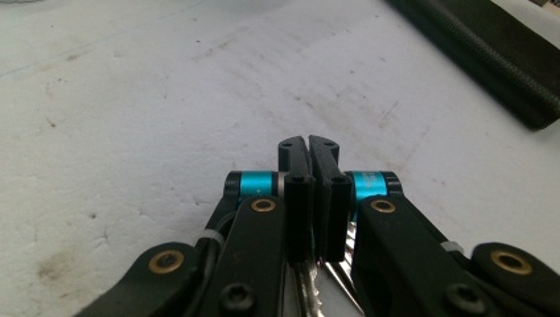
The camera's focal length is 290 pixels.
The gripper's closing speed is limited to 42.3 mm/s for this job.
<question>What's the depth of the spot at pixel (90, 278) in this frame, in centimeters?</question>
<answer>9.2 cm.</answer>
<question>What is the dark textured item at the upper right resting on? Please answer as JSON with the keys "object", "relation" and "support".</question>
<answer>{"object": "dark textured item", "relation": "on", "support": "white surface"}</answer>
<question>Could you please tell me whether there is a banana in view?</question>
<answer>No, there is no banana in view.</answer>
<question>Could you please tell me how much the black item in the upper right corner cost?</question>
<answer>The photo can't tell.</answer>
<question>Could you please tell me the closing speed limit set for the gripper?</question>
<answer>The gripper's closing speed is limited to 42.3 mm/s.</answer>
